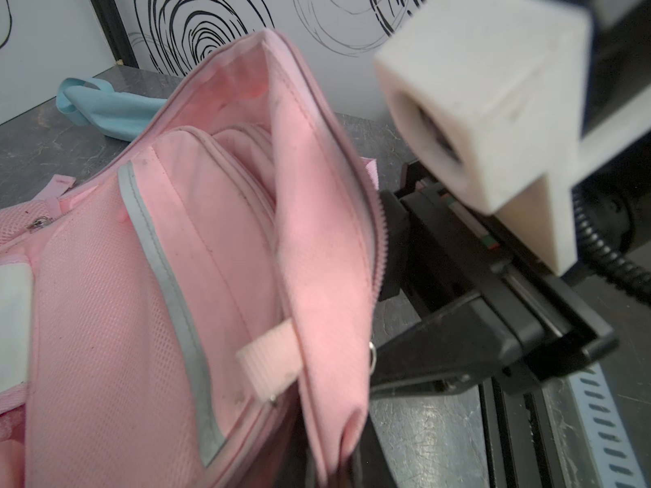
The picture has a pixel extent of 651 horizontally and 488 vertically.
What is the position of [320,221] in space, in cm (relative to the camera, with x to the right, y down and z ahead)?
(-0.1, -0.6, 7.7)

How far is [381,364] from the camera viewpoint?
0.317 feet

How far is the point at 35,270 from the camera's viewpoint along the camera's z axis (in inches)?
6.96

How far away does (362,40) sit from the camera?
0.510 m

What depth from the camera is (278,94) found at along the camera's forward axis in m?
0.091

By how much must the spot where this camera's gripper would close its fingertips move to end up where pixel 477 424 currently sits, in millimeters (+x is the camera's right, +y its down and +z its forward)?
(131, 96, 140)

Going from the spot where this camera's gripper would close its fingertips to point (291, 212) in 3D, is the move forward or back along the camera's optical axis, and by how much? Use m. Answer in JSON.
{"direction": "back", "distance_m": 0.017}

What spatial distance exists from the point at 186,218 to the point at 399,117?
11.1 cm

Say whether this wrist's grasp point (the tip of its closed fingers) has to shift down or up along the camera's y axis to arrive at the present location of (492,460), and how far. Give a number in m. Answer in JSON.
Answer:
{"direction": "down", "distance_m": 0.115}

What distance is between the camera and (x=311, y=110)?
0.086m

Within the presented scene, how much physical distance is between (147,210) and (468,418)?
28.7cm

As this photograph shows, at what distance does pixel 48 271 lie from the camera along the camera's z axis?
0.171 metres

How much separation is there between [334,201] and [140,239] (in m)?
0.110

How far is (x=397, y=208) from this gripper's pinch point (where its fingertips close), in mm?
76

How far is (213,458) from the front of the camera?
3.63 inches

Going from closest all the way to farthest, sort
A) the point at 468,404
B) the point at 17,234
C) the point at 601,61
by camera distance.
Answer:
1. the point at 601,61
2. the point at 17,234
3. the point at 468,404

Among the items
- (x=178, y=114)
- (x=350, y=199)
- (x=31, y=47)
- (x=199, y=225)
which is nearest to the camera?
(x=350, y=199)

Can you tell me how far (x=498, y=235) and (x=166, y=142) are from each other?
0.579ft

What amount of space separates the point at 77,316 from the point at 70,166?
35.8 cm

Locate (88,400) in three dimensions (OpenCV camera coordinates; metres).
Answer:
(-0.104, 0.064, 0.122)

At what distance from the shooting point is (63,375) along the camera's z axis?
0.133 m

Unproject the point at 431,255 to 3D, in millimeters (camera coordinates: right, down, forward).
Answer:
(45, 5, 114)

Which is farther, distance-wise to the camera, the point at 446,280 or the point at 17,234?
the point at 17,234

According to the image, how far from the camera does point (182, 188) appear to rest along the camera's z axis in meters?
0.144

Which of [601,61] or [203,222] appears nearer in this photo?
[601,61]

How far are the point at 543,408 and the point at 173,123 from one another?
14.73 inches
